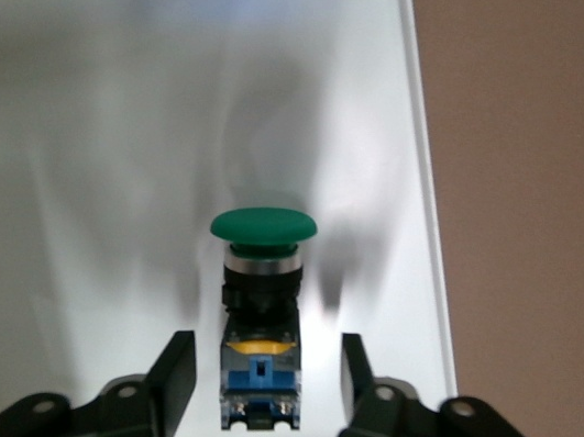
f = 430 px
How much should the hand move in the plane at right angles to the fingers to point right at the green-capped button? Answer in cm.
0.3 cm left, then 5.0 cm up
